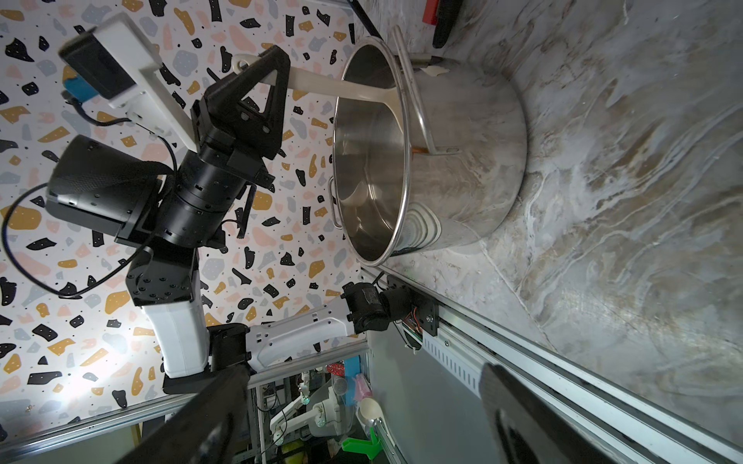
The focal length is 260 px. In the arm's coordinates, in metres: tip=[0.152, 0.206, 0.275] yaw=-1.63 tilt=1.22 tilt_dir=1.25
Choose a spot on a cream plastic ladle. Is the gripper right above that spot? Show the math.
Cream plastic ladle: pixel (305, 81)
Spot straight below the gripper: (711, 279)
Error right in the image: about -0.198 m
Error up in the image: about 0.146 m
Image right, in the arm's axes = (cos(yaw), sin(yaw)) = (cos(-1.63), sin(-1.63)) = (-0.059, -0.998)
Image up, in the arm's axes = (-sin(yaw), cos(yaw)) = (0.998, -0.059)
Move = error right * image right + error up * image up = -0.198 * (-0.059, -0.998) + 0.146 * (0.998, -0.059) = (0.157, 0.189) m
New position = tip + move = (0.152, 0.206) + (0.157, 0.189) = (0.309, 0.395) m
Distance to move = sqrt(0.157^2 + 0.189^2) = 0.246 m
Lined up (within 0.02 m)? 0.246 >= 0.02, so no
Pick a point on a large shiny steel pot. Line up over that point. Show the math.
Large shiny steel pot: pixel (427, 182)
Spot straight below the gripper: (711, 279)
Error right in the image: about -0.141 m
Error up in the image: about 0.059 m
Image right, in the arm's axes = (cos(yaw), sin(yaw)) = (cos(-1.63), sin(-1.63)) = (-0.059, -0.998)
Image up, in the arm's axes = (-sin(yaw), cos(yaw)) = (0.998, -0.059)
Move = error right * image right + error up * image up = -0.141 * (-0.059, -0.998) + 0.059 * (0.998, -0.059) = (0.067, 0.137) m
New position = tip + move = (0.152, 0.206) + (0.067, 0.137) = (0.219, 0.343) m
Distance to move = sqrt(0.067^2 + 0.137^2) = 0.153 m
Lined up to begin with (within 0.02 m)? 0.153 >= 0.02, so no
